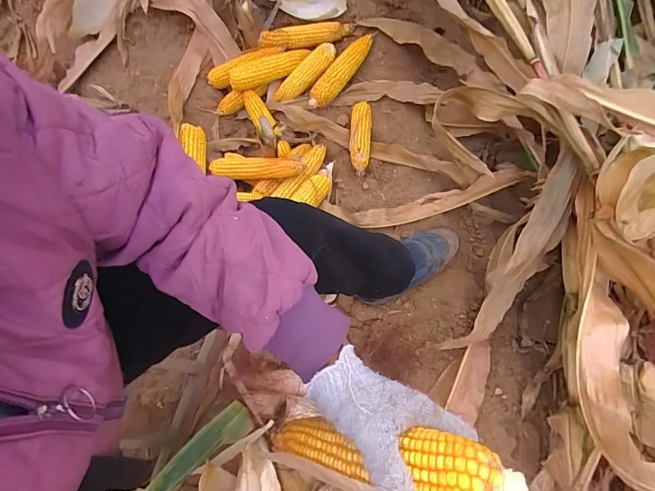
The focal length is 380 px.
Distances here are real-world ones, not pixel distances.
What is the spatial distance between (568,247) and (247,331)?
665 millimetres

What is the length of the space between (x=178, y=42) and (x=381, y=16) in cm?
50.0

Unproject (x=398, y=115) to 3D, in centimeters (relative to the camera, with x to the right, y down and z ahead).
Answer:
(15.7, -28.6, 83.4)

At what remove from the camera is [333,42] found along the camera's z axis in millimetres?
887

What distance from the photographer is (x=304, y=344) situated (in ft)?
1.075

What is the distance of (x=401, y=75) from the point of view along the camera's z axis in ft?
2.743

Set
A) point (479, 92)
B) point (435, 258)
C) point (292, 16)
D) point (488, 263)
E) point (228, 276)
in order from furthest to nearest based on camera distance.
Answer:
point (292, 16), point (488, 263), point (435, 258), point (479, 92), point (228, 276)

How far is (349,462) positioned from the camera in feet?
0.971

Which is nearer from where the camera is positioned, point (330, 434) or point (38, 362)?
point (38, 362)

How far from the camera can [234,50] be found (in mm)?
937

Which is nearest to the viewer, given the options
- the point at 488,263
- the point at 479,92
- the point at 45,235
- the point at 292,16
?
the point at 45,235

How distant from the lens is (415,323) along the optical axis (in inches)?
29.92

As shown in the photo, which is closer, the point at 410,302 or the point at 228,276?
the point at 228,276

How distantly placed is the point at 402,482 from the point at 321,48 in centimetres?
83.6

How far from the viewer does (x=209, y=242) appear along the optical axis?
0.307 metres

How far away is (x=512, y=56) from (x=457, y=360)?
1.864ft

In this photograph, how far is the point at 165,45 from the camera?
3.104 ft

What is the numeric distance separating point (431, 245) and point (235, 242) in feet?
1.674

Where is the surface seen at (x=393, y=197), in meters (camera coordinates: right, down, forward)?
(0.143, -0.104, 0.826)

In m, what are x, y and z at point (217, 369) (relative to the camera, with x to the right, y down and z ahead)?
(-0.220, 0.248, 0.756)

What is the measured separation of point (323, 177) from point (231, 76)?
0.346 meters

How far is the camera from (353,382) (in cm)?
30.3

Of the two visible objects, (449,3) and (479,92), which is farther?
(449,3)
